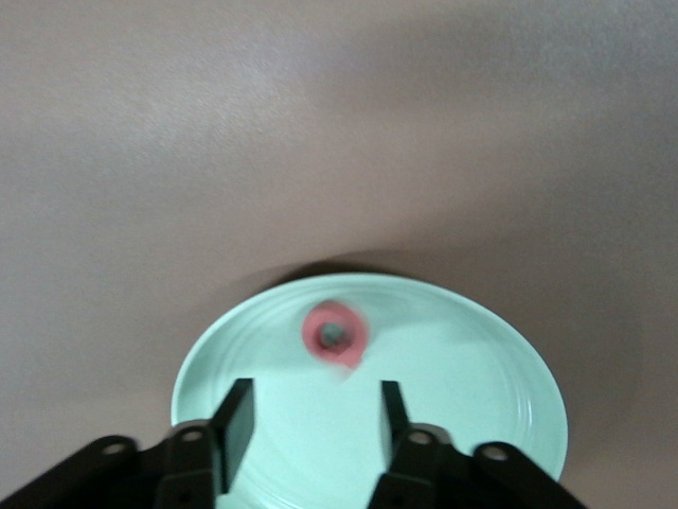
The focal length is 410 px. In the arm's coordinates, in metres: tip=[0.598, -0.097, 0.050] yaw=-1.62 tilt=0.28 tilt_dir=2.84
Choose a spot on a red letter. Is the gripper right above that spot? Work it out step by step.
Red letter: at (336, 334)
Where the gripper would land: (328, 350)
Gap right in the picture: about 0.005 m
Gap up in the picture: about 0.006 m
Picture right, in the arm's axes = (cos(yaw), sin(yaw)) = (cos(-1.62), sin(-1.62)) = (-0.049, -0.999)
Picture up, in the arm's axes = (-sin(yaw), cos(yaw)) = (0.999, -0.049)
Move = gap right * picture right + gap up * picture up = 0.005 * (-0.049, -0.999) + 0.006 * (0.999, -0.049) = (0.006, -0.005) m
Goal = tip + move = (0.598, -0.097) + (0.006, -0.005) = (0.604, -0.102) m
Distance to move = sqrt(0.006^2 + (-0.005)^2) = 0.008 m
Lined up (within 0.02 m)? 0.008 < 0.02, so yes
